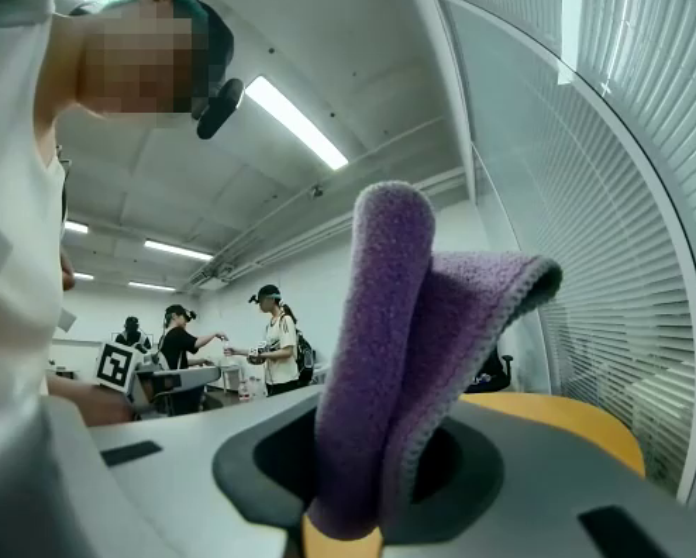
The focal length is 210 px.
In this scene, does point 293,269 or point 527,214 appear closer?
point 527,214

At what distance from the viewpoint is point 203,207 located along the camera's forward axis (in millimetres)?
3621

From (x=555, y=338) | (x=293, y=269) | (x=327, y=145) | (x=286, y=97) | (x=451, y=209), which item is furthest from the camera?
(x=293, y=269)

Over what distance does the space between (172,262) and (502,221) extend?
6821 mm

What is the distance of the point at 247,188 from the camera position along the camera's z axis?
346.7cm

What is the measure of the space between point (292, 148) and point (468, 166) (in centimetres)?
241.4

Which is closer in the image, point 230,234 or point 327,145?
point 327,145

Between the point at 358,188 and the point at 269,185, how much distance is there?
1566mm

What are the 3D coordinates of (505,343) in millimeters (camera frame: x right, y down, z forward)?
(1785, 733, 1998)

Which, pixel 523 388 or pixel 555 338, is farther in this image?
pixel 523 388

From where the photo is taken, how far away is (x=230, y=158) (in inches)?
109.90

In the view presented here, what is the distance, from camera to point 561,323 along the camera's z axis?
70.9cm

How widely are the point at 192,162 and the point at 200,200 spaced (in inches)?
36.77

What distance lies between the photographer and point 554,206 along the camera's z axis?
57.0 centimetres

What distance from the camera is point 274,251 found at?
12.314ft

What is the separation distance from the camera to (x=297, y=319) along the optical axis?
13.011ft

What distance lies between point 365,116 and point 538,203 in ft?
8.42

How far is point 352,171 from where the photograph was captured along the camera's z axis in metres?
3.08

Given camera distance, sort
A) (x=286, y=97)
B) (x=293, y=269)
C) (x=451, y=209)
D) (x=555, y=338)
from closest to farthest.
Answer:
(x=555, y=338)
(x=286, y=97)
(x=451, y=209)
(x=293, y=269)

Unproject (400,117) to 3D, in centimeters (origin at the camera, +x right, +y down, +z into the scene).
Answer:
(67.5, -218.4, 241.8)

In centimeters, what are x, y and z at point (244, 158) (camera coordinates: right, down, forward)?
(-158.0, -181.1, 283.4)

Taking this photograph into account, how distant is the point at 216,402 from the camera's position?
5.163 feet

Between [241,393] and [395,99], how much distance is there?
5572 millimetres
